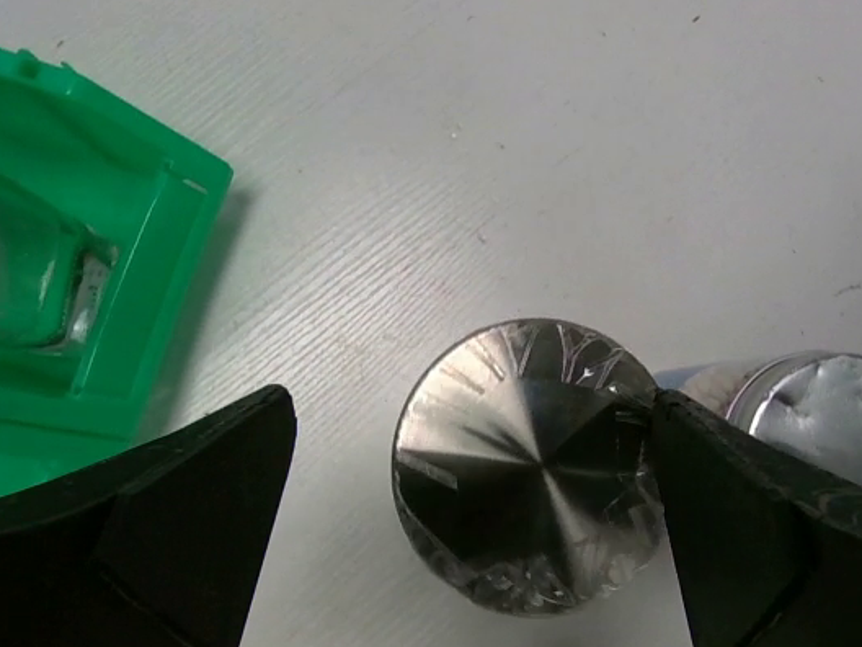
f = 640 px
Input: What depth would a depth sensor at the camera report for the larger silver lid at (x=528, y=504)?
Output: 14.4 cm.
Input: What does the larger silver lid at (x=528, y=504) measure across?
Output: 5.8 cm.
